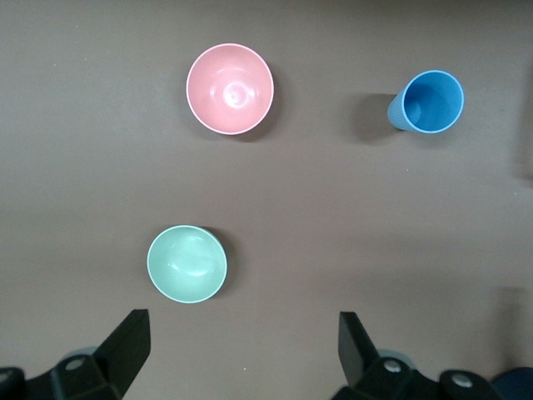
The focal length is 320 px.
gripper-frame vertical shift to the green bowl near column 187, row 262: down 10.1 centimeters
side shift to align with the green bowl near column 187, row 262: left 13.3 centimeters
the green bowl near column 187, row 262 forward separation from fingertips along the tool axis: 41.7 centimeters
